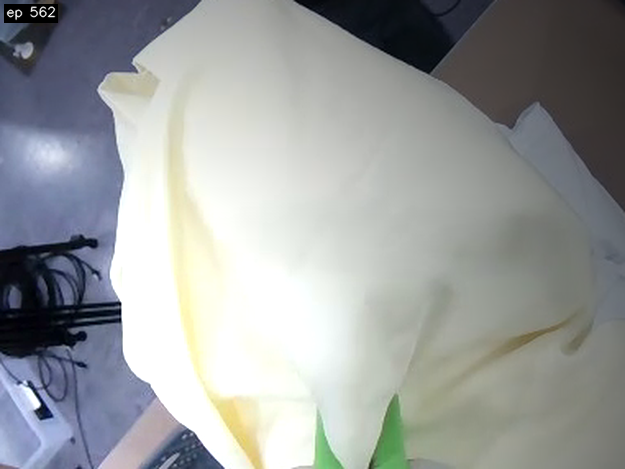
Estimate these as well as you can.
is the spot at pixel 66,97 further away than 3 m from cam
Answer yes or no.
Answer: No.
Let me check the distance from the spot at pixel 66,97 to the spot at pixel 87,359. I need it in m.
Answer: About 0.86 m, straight-line.
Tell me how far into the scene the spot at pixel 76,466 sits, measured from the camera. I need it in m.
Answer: Depth: 1.77 m.
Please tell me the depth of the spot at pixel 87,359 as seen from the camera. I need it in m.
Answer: The depth is 1.75 m.
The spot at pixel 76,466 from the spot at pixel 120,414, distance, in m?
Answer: 0.30 m or so.
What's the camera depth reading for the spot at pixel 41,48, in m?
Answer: Approximately 1.89 m.
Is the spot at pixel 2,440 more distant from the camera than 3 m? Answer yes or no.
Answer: No.
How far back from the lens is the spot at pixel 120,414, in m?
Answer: Somewhere near 1.70 m.
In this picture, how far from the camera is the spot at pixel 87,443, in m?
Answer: I'd say 1.75 m.
